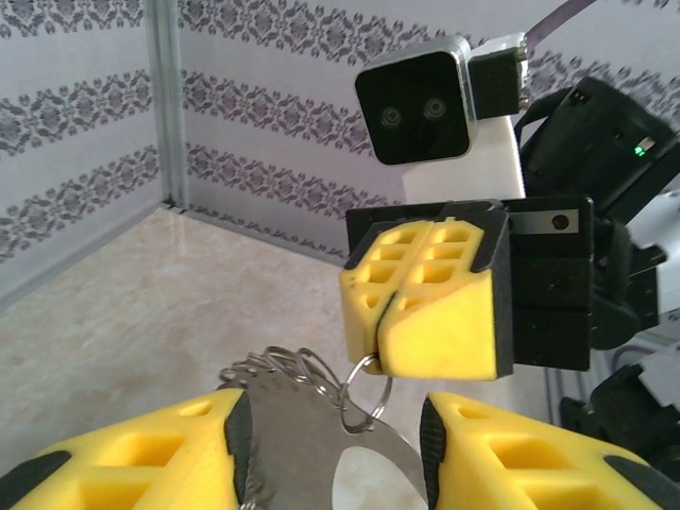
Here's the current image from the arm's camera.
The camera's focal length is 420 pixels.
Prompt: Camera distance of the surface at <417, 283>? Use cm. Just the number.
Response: 12.5

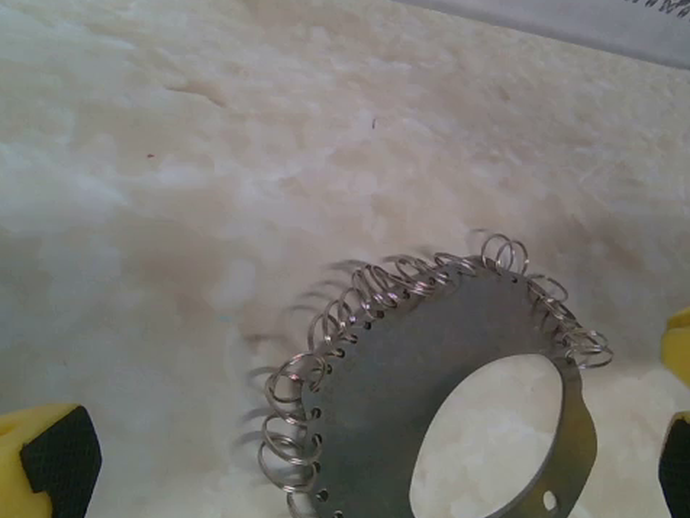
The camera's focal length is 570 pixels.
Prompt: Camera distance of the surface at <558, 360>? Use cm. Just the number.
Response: 28.9

